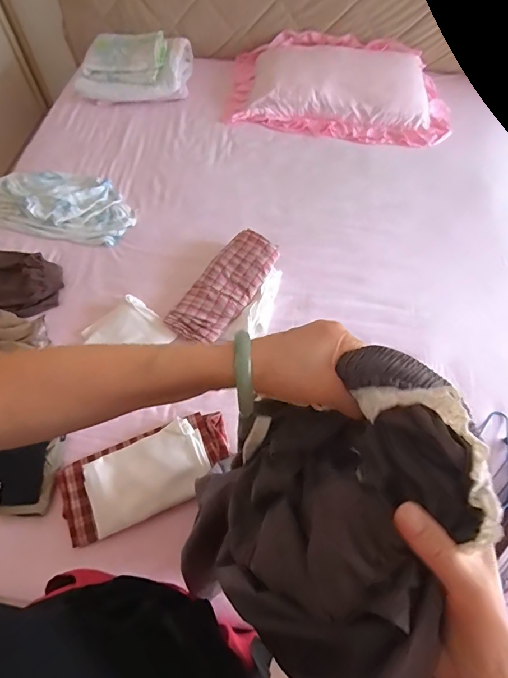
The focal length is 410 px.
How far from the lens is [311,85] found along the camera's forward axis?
4.715 feet

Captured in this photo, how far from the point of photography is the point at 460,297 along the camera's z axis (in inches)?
42.52

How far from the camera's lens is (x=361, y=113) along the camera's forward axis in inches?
57.13

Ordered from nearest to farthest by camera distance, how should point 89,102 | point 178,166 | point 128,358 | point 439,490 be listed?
point 439,490 < point 128,358 < point 178,166 < point 89,102

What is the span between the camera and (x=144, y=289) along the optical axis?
1128 mm

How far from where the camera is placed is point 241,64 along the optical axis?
1.652 meters

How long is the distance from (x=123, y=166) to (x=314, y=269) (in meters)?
0.764

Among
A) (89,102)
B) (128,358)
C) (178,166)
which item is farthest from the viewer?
(89,102)

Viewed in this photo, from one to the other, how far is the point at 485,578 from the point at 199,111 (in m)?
1.687

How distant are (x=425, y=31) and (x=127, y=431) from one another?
1.757m

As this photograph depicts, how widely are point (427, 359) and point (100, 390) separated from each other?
35.98 inches

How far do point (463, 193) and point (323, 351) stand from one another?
51.45 inches

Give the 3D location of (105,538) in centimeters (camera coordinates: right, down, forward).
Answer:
(-29.9, 40.1, 81.6)

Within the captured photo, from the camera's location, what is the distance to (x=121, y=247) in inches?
47.02

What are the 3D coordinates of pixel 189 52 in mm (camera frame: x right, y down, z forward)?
(-267, -1182, 1674)

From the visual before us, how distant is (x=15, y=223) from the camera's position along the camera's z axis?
1229 mm

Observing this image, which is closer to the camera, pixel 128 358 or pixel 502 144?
pixel 128 358

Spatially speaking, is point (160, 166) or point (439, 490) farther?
point (160, 166)

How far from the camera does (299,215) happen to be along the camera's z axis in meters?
1.271

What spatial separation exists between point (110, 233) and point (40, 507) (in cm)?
76.6

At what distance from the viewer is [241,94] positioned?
160.4cm

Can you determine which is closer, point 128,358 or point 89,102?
point 128,358

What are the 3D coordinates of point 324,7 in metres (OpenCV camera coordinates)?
(0.266, -1.250, 1.531)
